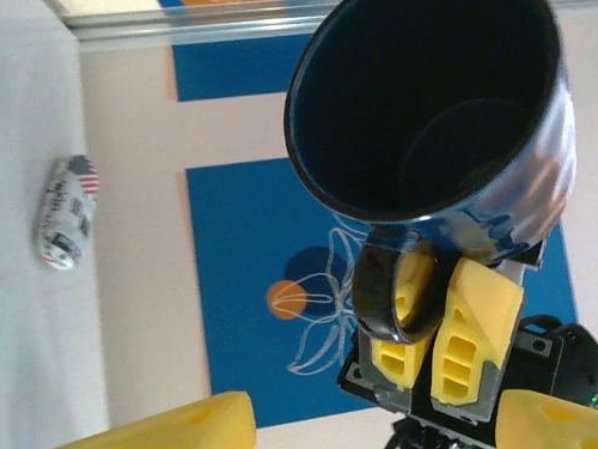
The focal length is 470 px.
For horizontal centring in the photo, must the dark blue mug at pixel x=429, y=119 travel left or right? left
Moving 7 centimetres along the pointing direction, do the gripper's fingertips overshoot the dark blue mug at pixel x=429, y=119? nope
In this photo, would you say the dark blue mug at pixel x=429, y=119 is down or up from the handle at pixel x=376, y=272? up
